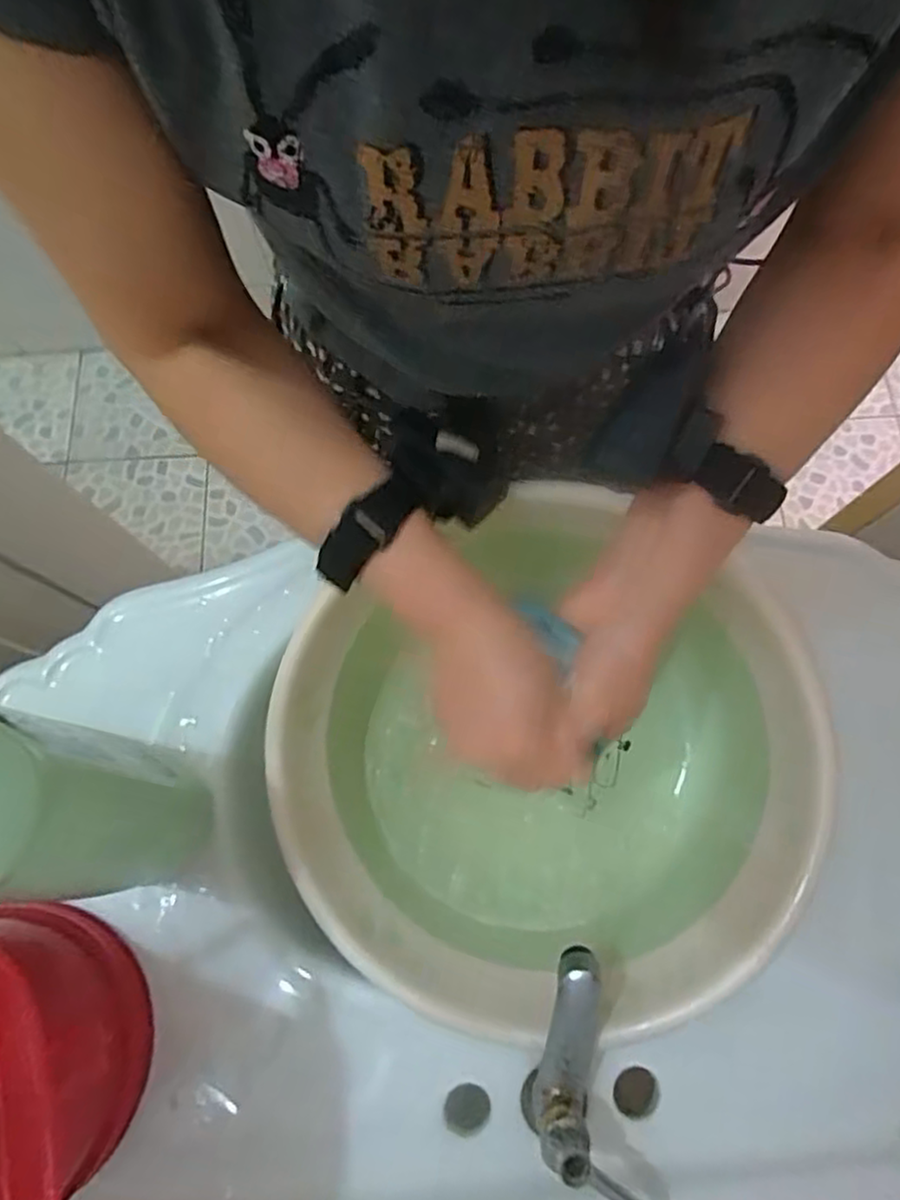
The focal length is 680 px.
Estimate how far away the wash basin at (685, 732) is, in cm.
45.7
